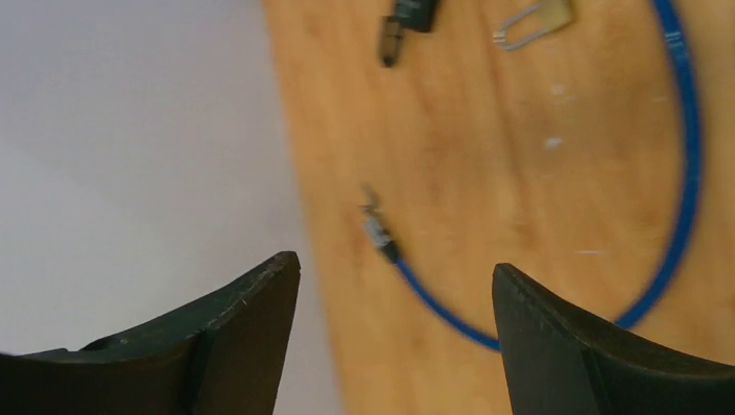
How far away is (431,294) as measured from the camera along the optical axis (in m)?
0.51

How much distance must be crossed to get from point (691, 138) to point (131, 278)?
0.63 meters

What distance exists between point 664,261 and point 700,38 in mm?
145

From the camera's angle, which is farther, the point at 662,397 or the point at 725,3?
the point at 725,3

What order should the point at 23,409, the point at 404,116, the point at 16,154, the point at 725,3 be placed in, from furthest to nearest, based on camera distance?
the point at 16,154
the point at 404,116
the point at 725,3
the point at 23,409

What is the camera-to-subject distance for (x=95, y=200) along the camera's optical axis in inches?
23.70

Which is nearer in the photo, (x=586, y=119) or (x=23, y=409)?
(x=23, y=409)

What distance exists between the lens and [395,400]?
60.8 cm

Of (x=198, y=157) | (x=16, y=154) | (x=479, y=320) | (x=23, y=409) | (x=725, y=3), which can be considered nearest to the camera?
(x=23, y=409)

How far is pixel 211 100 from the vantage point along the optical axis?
70.5cm

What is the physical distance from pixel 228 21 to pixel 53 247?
418 mm

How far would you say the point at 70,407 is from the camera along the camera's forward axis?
5.3 cm

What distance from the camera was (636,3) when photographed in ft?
0.96

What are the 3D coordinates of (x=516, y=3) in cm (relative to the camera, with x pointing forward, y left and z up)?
(36.8, -12.4, 17.0)

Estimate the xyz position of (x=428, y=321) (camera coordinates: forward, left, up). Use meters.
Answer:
(0.526, -0.072, -0.134)

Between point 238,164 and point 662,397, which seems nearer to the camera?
point 662,397

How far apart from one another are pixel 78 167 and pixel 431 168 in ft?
1.48

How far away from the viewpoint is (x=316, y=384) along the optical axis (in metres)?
0.73

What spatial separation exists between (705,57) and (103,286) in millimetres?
666

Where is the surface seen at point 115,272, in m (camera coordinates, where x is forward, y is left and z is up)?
(0.602, 0.326, -0.085)

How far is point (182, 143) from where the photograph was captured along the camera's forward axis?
2.206ft

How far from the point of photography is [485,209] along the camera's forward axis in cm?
42.9

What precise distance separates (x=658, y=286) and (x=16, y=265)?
661 mm
